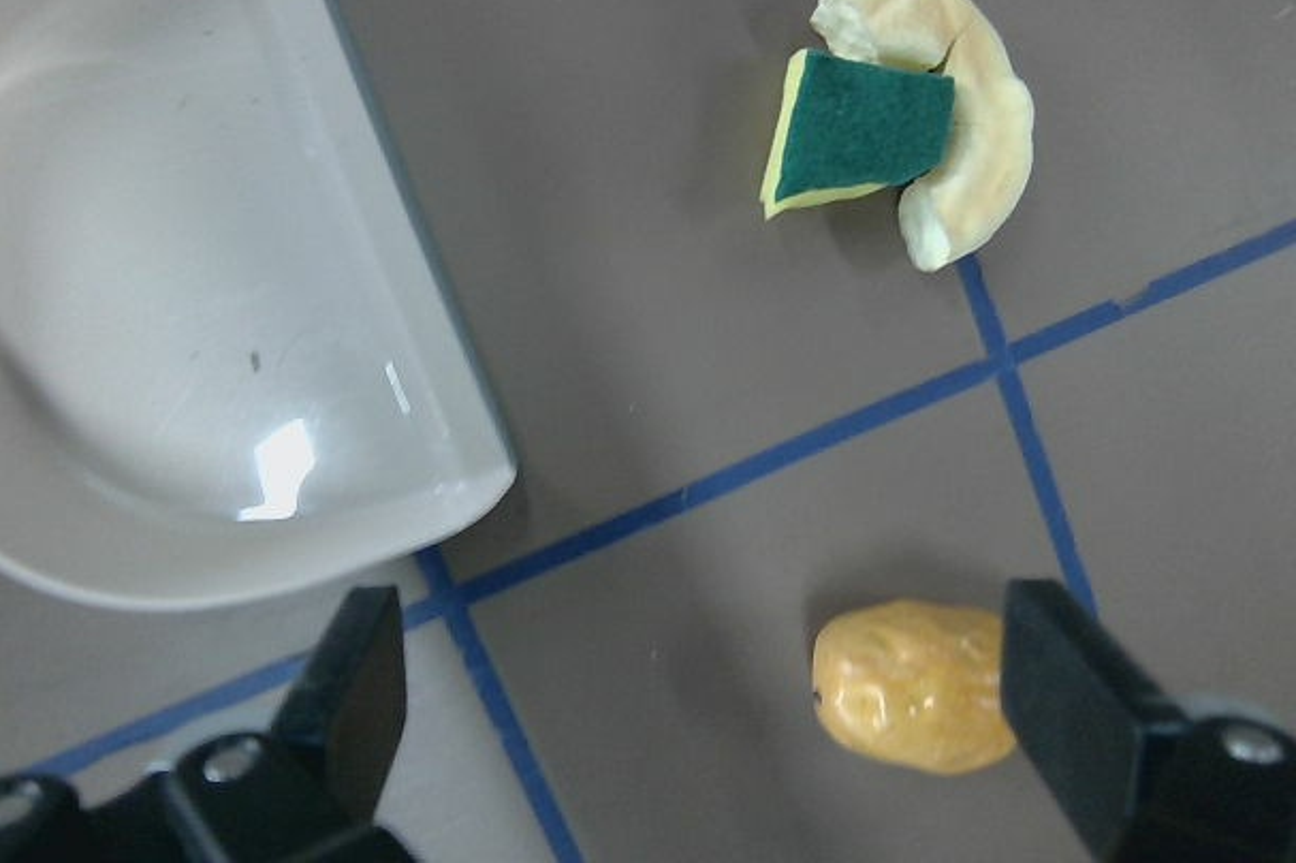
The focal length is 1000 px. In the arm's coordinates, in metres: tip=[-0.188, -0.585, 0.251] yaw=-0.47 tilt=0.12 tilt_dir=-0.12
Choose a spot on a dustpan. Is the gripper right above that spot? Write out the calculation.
Dustpan: at (165, 263)
Going straight down, the gripper lands at: (606, 355)
Offset right in the picture ~ -0.155 m
Offset up in the picture ~ 0.040 m
Picture right, in the arm's axes = (cos(yaw), sin(yaw)) = (cos(-0.47), sin(-0.47)) = (0.892, -0.453)
Picture up, in the arm's axes = (-sin(yaw), cos(yaw)) = (0.453, 0.892)
Move = offset right * picture right + offset up * picture up = -0.155 * (0.892, -0.453) + 0.040 * (0.453, 0.892) = (-0.120, 0.106) m
Goal = tip + move = (-0.188, -0.585) + (-0.120, 0.106) = (-0.308, -0.479) m
Distance to move = sqrt((-0.120)**2 + 0.106**2) = 0.160 m
Lined up (within 0.02 m)? 0.160 >= 0.02, so no
